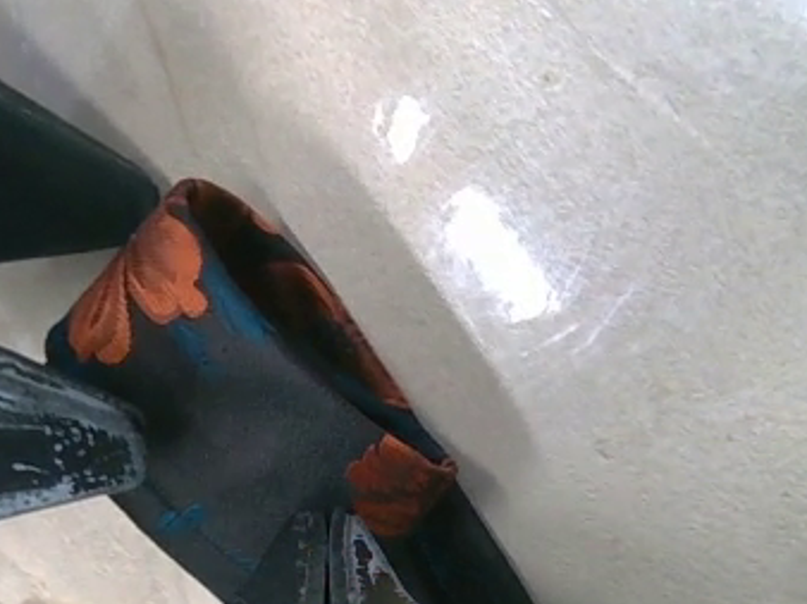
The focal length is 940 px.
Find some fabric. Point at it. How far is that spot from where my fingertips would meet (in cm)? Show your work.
Where the fingertips would meet: at (327, 533), depth ≈ 14.9 cm
Fabric: at (273, 411), depth ≈ 14.2 cm
Forward = object depth − fingertip depth = 14.2 − 14.9 = -0.7 cm
Right of the fingertips ≈ -0.8 cm
Down from the fingertips ≈ -1.9 cm
Total distance = √(forward² + right² + down²) = √((-0.7)² + (-0.8)² + (-1.9)²) = 2.2 cm
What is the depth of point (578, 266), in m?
0.15
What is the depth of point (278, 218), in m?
0.18
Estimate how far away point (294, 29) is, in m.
0.17
